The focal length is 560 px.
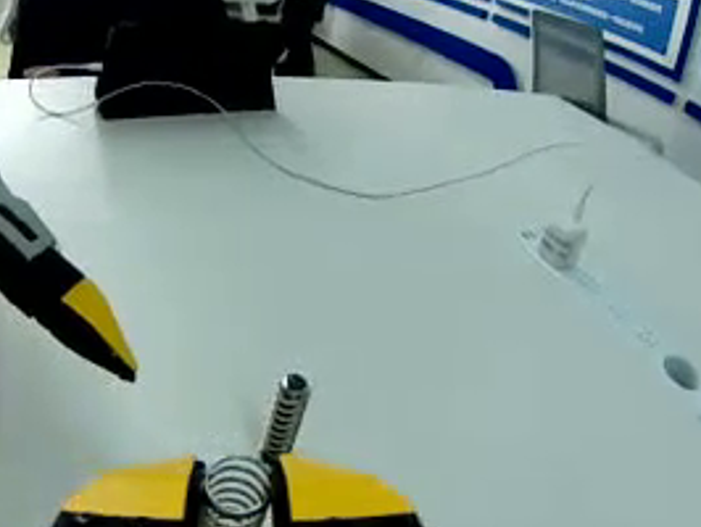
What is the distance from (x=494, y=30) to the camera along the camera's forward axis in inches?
108.17

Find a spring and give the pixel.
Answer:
(230, 509)

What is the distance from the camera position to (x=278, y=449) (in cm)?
26.0

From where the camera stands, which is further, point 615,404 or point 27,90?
point 27,90

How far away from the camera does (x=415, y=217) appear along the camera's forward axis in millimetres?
526

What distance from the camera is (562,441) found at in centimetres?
32.2

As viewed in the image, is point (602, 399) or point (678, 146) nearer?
point (602, 399)

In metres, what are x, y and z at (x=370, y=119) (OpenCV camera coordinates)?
(0.030, -0.193, 0.738)

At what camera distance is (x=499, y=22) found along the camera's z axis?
2692mm

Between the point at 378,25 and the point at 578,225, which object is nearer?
the point at 578,225

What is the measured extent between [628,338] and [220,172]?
15.95 inches

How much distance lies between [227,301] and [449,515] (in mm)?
199

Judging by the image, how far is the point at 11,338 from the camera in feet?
0.934

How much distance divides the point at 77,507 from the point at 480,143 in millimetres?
744

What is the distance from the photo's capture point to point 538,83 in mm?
1840

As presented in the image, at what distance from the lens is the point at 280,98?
74.4 centimetres

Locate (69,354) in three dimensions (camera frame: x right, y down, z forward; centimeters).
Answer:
(-15.9, 5.6, 29.0)

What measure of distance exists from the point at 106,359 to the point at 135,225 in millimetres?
220
